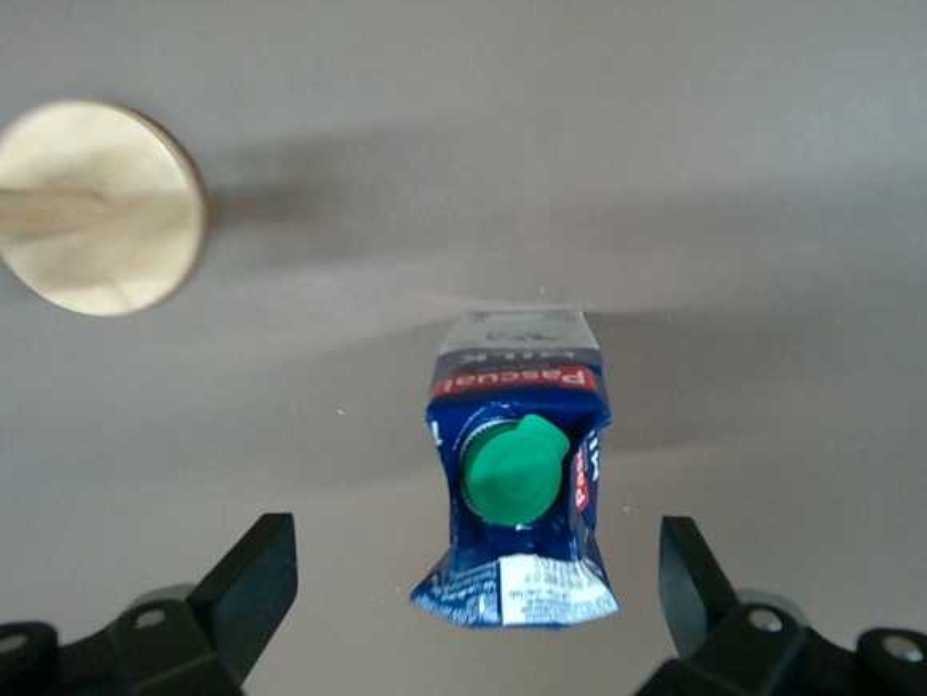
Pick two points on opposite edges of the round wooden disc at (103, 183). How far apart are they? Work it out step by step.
Physical size ≈ 12.0 cm
Edge pixels: (103, 104), (103, 314)
Apparent size = 314 - 104 = 210 px
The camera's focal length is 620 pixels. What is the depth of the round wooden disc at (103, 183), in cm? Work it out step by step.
Depth = focal length × physical size / apparent size = 620 × 12.0 / 210 = 35.4 cm
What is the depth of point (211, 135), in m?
0.36
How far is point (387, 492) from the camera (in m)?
0.39
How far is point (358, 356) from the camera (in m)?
0.38
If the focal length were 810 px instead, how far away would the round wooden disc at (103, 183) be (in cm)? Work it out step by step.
Depth = focal length × physical size / apparent size = 810 × 12.0 / 210 = 46.3 cm
